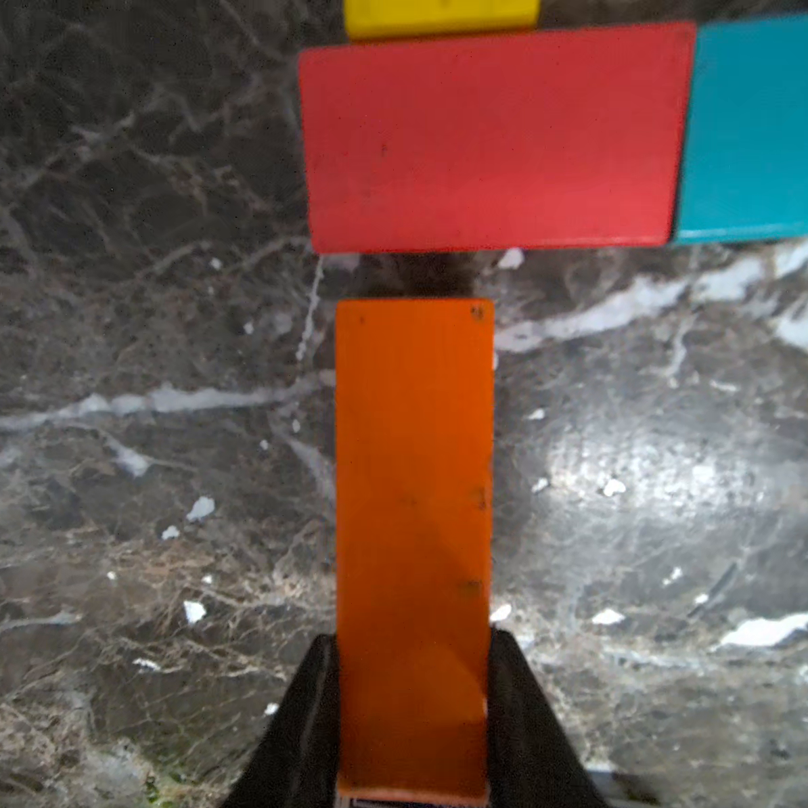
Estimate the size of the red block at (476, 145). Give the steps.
True size ≈ 6.0 cm
Opposite edges: (305, 156), (683, 132)
Apparent size = √((683 - 305)² + (156 - 132)²) = 379 px
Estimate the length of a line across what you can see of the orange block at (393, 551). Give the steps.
True size ≈ 2.8 cm
Opposite edges: (337, 551), (489, 551)
Apparent size = 489 - 337 = 152 px
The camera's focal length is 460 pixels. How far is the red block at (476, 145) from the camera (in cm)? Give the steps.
Depth = focal length × true size / apparent size = 460 × 6.0 / 379 = 7.3 cm
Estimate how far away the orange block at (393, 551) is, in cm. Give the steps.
Depth = focal length × true size / apparent size = 460 × 2.8 / 152 = 8.5 cm
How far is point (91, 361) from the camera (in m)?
0.106
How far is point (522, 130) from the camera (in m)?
0.072
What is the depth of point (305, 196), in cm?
9.2
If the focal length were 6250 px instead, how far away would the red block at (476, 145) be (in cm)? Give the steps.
Depth = focal length × true size / apparent size = 6250 × 6.0 / 379 = 98.9 cm
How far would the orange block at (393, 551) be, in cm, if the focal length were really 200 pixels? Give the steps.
Depth = focal length × true size / apparent size = 200 × 2.8 / 152 = 3.7 cm
